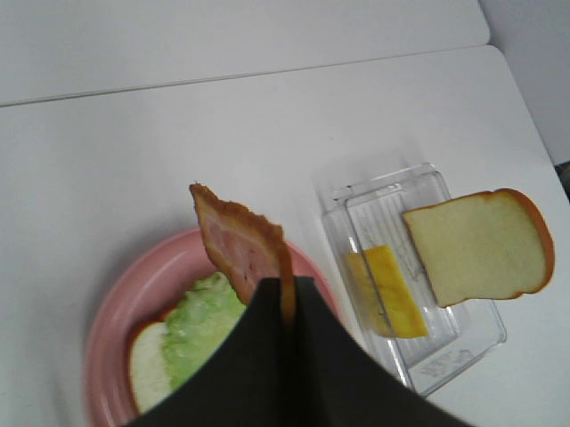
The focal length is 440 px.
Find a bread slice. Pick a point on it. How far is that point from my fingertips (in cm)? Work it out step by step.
Where the fingertips would meet: at (283, 309), depth ≈ 12.1 cm
Bread slice: at (484, 244), depth ≈ 41.3 cm
Ahead = object depth - fingertip depth = 41.3 - 12.1 = 29.2 cm
Right of the fingertips ≈ 18.7 cm
Down from the fingertips ≈ 1.5 cm
Distance = √(ahead² + right² + down²) = √(29.2² + 18.7² + 1.5²) = 34.7 cm
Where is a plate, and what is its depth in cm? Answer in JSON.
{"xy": [155, 282], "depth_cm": 34.8}
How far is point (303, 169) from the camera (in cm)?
44.9
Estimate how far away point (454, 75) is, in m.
0.597
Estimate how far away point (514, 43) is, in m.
0.642
